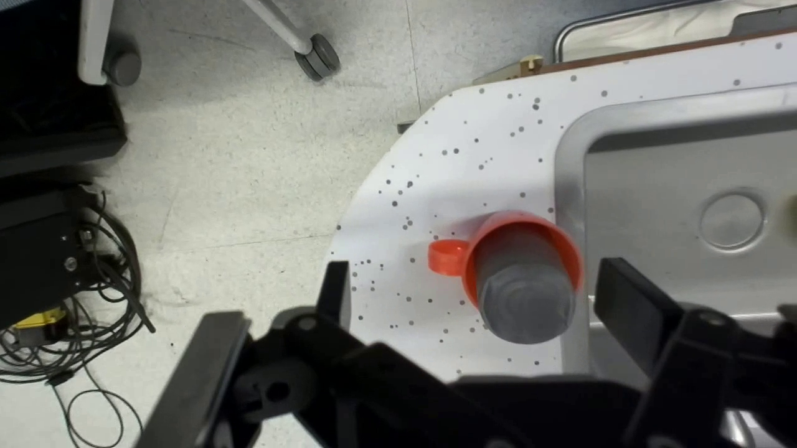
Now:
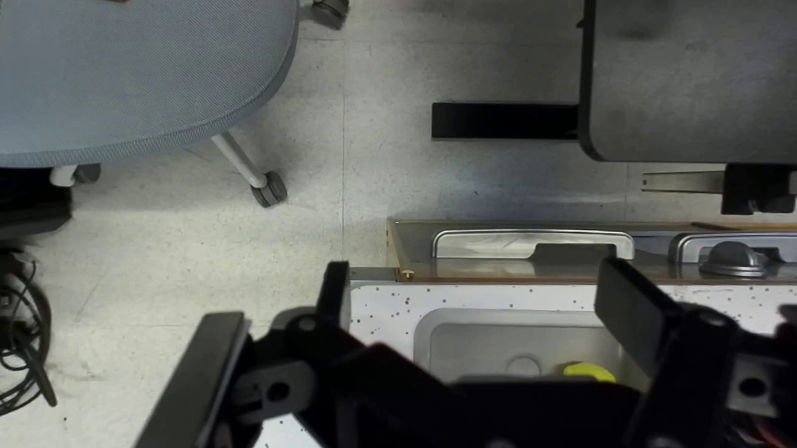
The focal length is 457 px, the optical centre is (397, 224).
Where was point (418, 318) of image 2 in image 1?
[558, 132]
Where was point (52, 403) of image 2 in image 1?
[153, 332]
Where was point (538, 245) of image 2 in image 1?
[738, 18]
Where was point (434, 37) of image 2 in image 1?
out of view
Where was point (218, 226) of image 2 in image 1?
[277, 126]
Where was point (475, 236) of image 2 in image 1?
[625, 22]
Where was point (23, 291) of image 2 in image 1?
[102, 223]
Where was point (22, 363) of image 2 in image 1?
[120, 295]
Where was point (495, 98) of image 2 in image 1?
out of view
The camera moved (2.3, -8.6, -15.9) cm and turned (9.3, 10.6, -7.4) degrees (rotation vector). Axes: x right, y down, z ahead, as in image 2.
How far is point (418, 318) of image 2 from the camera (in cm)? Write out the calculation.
In image 1: (558, 132)
Lens distortion: small
Without the rotation = (558, 132) rotated by (-9.3, -10.6, 7.4) degrees = (471, 225)
Parallax in y = 225 - 318 = -93 px
Pixels from centre = 225 - 224 = 1 px
Depth = (focal length * move down - pixels from centre * move ahead) / parallax = (457 * (-8.6) - 1 * (-15.9)) / (-93) = (-3930.2 - (-15.9)) / (-93) = -3914.3 / (-93) = 42.1 cm
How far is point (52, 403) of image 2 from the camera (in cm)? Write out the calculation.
In image 1: (153, 332)
Lens distortion: small
Without the rotation = (153, 332) rotated by (-9.3, -10.6, 7.4) degrees = (-7, 390)
Parallax in x = -7 - 52 = -59 px
Pixels from centre = -7 - 397 = -404 px
Depth = (focal length * move right - pixels from centre * move ahead) / parallax = (457 * 2.3 - (-404) * (-15.9)) / (-59) = (1051.1 - 6423.6) / (-59) = -5372.5 / (-59) = 91.1 cm
